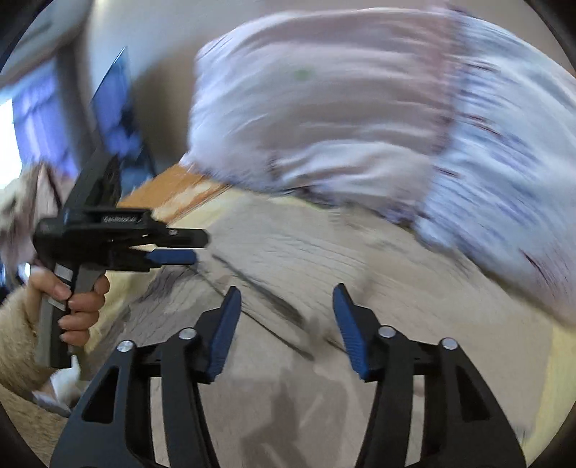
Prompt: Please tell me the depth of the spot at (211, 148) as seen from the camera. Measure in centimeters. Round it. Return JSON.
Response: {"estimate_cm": 45}

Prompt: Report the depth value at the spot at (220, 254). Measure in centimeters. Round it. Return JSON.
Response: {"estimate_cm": 28}

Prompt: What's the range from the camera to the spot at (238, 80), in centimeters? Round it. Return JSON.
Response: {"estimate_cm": 32}

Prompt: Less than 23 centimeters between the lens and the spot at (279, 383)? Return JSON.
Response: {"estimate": true}

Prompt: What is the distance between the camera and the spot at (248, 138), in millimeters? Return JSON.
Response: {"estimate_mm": 367}

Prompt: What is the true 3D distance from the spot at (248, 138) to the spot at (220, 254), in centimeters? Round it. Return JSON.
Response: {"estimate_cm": 22}

